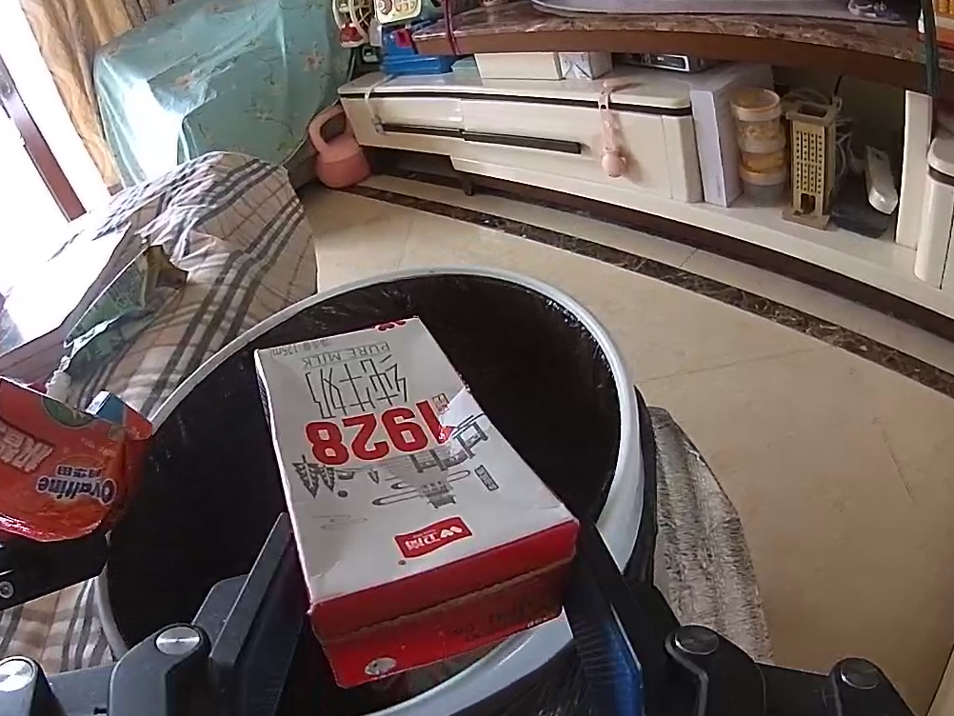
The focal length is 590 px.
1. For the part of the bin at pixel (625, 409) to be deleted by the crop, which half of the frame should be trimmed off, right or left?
right
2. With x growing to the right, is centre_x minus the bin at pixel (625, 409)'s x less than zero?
yes
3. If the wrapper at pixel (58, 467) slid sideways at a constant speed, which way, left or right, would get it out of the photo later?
right
